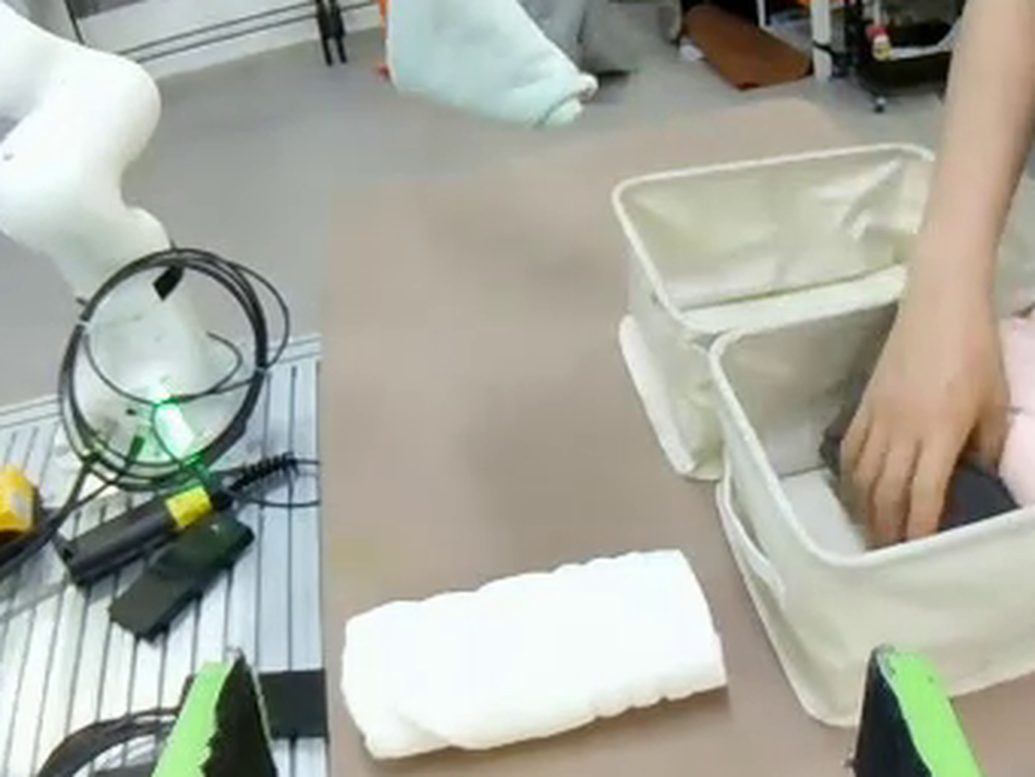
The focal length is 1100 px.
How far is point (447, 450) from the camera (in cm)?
85.5
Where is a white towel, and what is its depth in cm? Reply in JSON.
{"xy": [529, 657], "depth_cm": 60.3}
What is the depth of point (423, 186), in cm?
123.0
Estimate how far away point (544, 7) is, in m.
3.44
